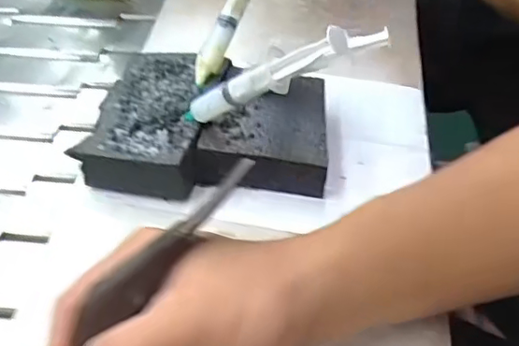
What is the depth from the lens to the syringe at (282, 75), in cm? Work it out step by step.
Edge pixels: (185, 116), (385, 28)
Actual span parallel to the image plane ≈ 13.1 cm
Span in pixels = √((385 − 185)² + (116 − 28)²) = 219 px
Focal length ≈ 590 px
Distance from the camera = focal length × actual span ÷ span in pixels = 590 × 13.1 ÷ 219 = 35.3 cm
